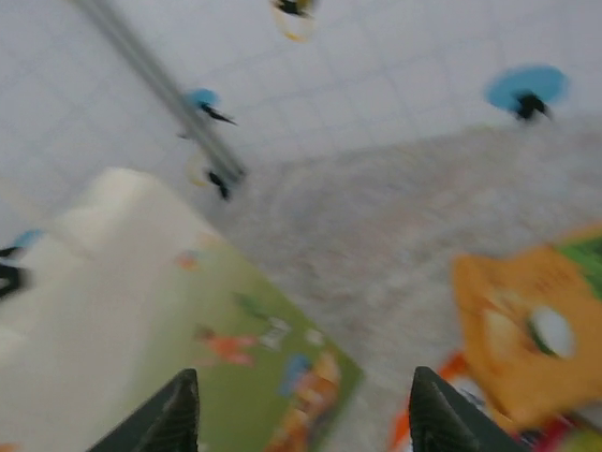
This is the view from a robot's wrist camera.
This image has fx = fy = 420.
Input: Is point (188, 243) nearer the camera than point (275, 112), or is it the reverse?
Output: point (188, 243)
Input: Point (204, 256): more than 600 millimetres from the lens or not? Reply YES or NO.
Output: NO.
Input: Which is the far one, point (44, 174) or point (215, 392)?
Output: point (44, 174)
Input: i need the depth for point (317, 129)
Measure in mm. Just the number.
Output: 721
Input: Tell me the distance between the camera and point (572, 435). Measure in mm. Just the number.
Output: 261
Input: Distance, point (275, 112) to point (215, 392), in mm? Just the number.
Output: 550
Input: How far is point (44, 174) located from point (572, 435), in mm? Just the number.
Output: 723
